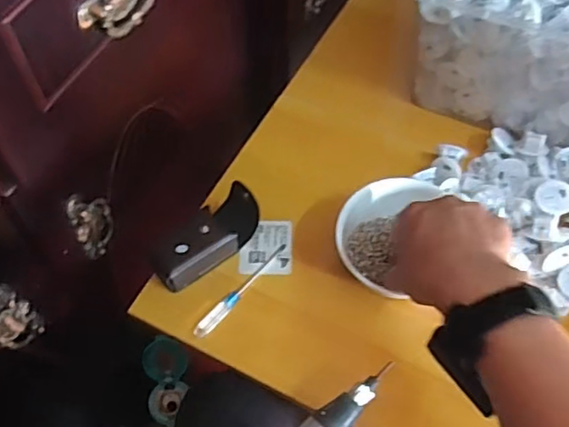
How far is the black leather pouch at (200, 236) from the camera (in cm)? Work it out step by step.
Edge pixels: (159, 280), (256, 200)
True size parallel to the image plane: about 11.8 cm
Size in the image = sqrt((256 - 159)^2 + (280 - 200)^2) = 126 px
Focal length: about 590 px
Depth = focal length * true size / size in the image = 590 * 11.8 / 126 = 55.3 cm
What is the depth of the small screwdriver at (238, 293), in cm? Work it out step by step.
Edge pixels: (195, 336), (287, 244)
True size parallel to the image plane: about 12.0 cm
Size in the image = sqrt((287 - 195)^2 + (336 - 244)^2) = 130 px
Depth = focal length * true size / size in the image = 590 * 12.0 / 130 = 54.5 cm
